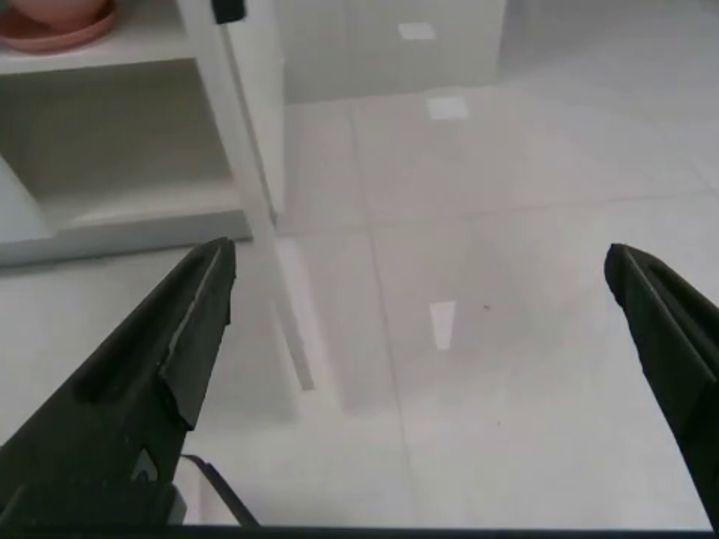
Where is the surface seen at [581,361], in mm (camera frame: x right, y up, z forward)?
(381, -158, 817)

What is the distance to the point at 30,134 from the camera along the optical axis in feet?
3.617

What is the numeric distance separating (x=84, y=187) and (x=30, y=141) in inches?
9.36

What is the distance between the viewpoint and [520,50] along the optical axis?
1.519m

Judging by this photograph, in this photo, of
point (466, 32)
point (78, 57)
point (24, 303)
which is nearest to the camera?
point (78, 57)

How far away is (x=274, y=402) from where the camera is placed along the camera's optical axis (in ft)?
2.639

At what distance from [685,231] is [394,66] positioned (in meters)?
0.851

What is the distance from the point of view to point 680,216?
3.349 ft

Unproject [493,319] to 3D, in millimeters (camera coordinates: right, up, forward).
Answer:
(244, -92, 881)

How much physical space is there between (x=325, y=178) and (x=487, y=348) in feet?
1.863

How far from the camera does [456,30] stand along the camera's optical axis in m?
1.318

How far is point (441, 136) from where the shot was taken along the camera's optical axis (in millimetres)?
1248

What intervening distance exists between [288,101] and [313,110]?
3.25 inches

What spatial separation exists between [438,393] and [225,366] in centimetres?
36.4

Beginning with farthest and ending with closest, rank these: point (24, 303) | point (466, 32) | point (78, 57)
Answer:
point (466, 32), point (24, 303), point (78, 57)

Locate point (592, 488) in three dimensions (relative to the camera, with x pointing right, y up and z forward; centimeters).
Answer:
(33.6, -31.7, 68.5)

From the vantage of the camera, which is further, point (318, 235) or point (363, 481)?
point (318, 235)

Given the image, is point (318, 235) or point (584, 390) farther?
point (318, 235)

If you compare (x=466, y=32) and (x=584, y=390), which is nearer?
(x=584, y=390)

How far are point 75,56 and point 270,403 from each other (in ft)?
1.925

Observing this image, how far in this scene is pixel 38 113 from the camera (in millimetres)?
1158

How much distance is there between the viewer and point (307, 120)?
133.2 centimetres

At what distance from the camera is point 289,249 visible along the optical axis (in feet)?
3.350
